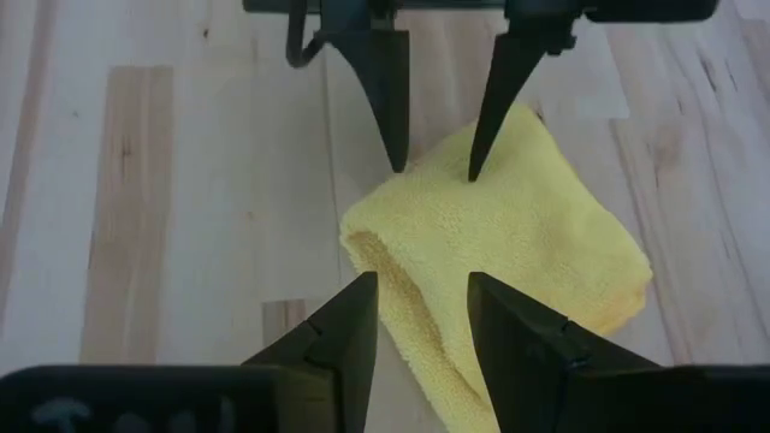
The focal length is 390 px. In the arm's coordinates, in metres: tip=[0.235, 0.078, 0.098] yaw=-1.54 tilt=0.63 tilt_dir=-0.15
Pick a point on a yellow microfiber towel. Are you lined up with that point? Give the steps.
Yellow microfiber towel: pixel (517, 226)
Spot straight below the gripper: (378, 303)
Error right in the image ≈ 0.074 m
Error up in the image ≈ 0.042 m
Image right, in the arm's axes = (cos(yaw), sin(yaw)) = (cos(-1.54), sin(-1.54)) = (0.031, -1.000)
Image up, in the arm's axes = (-sin(yaw), cos(yaw)) = (1.000, 0.031)
Move = error right × image right + error up × image up = 0.074 × (0.031, -1.000) + 0.042 × (1.000, 0.031) = (0.044, -0.073) m
New position = tip + move = (0.235, 0.078) + (0.044, -0.073) = (0.279, 0.005) m
Length of the move = √(0.044² + (-0.073)²) = 0.085 m
Lined up (within 0.02 m)? 0.085 ≥ 0.02, so no
